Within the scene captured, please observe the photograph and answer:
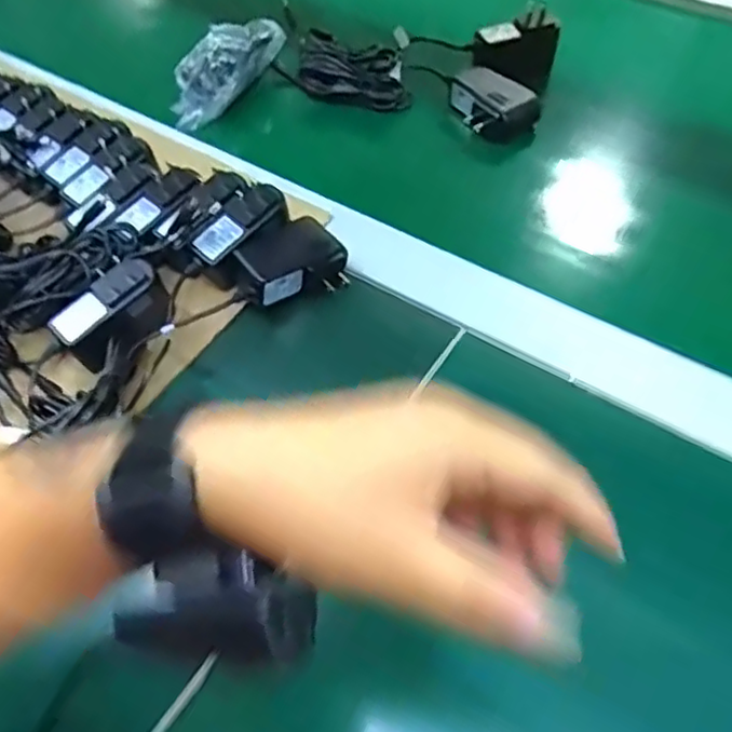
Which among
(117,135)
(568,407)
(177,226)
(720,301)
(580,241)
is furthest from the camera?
(580,241)

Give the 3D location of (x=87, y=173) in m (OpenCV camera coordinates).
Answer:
(-0.201, -0.140, 0.507)

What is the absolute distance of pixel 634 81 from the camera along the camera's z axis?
140.5cm

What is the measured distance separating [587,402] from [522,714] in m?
0.250

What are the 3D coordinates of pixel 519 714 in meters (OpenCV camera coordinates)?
(0.114, 0.258, 0.519)

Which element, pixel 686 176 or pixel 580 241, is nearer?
pixel 686 176

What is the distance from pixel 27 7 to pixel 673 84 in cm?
151.8

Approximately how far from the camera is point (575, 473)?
0.748ft

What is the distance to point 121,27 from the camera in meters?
1.908

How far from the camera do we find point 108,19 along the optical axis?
6.135ft

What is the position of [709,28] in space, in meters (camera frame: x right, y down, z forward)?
(0.617, -0.606, 1.257)

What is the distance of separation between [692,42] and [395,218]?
0.647 m

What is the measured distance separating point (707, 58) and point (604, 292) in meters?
0.449

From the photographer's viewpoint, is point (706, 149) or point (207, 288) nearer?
point (207, 288)

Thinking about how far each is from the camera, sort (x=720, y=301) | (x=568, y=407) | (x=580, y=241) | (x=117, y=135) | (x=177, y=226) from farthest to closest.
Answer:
(x=580, y=241), (x=720, y=301), (x=568, y=407), (x=117, y=135), (x=177, y=226)

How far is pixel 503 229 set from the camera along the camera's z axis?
4.289 feet

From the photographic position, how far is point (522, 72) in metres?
0.606

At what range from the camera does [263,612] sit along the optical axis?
22.5 cm

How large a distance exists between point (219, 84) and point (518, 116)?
0.253 meters

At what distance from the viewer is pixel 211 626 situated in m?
0.234

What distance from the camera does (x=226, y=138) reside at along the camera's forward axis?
0.643m

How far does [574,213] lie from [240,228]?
3.760ft

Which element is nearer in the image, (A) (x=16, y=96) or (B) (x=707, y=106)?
(A) (x=16, y=96)
